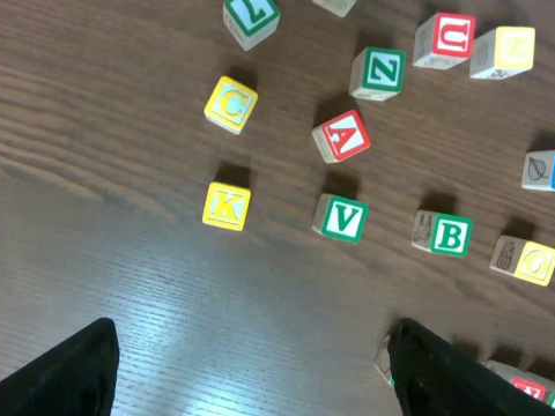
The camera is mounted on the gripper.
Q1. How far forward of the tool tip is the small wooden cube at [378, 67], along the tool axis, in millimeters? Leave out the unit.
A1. 215

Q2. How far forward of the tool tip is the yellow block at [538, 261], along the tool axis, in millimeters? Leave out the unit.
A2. 171

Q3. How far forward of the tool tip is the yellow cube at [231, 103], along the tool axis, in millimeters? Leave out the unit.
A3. 199

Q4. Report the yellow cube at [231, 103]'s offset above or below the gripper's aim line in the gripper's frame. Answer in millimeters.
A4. up 22

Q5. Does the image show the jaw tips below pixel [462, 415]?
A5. no

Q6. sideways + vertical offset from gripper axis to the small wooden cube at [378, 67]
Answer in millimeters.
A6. right 91, then up 45

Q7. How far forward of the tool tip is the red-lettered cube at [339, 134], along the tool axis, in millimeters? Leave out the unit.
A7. 196

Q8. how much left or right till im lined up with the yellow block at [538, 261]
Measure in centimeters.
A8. right 22.3

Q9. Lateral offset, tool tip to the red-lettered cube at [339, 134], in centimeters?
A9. right 6.4

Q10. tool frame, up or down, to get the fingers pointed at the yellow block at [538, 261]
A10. down

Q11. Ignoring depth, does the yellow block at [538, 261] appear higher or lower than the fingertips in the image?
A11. higher

